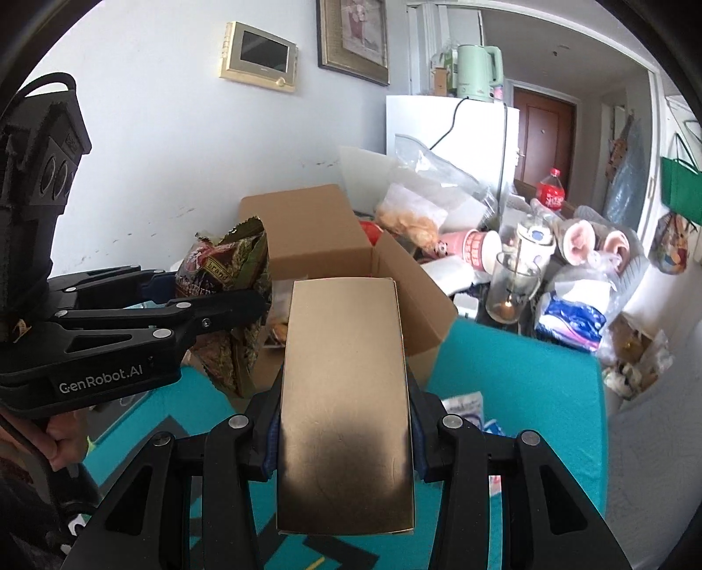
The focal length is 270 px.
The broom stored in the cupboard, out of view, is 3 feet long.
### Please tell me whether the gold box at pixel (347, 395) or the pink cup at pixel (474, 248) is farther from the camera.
The pink cup.

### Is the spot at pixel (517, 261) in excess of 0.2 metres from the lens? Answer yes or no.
yes

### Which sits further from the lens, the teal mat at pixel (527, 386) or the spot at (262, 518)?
The teal mat at pixel (527, 386) lies farther out.

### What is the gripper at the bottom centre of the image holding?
A brown cardboard box

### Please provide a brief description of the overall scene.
Two black robotic grippers are positioned over a table with a teal covering in a cluttered indoor room. An open cardboard box stands on the table, with plastic bags, cups and other household items gathered behind it. A white appliance and a brown door are visible in the background.

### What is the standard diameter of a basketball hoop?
A standard basketball hoop has an inner diameter of 18 inches, or about 46 centimetres.

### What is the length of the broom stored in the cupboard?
The broom is 3 feet long.

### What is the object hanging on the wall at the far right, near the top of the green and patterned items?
A green bag

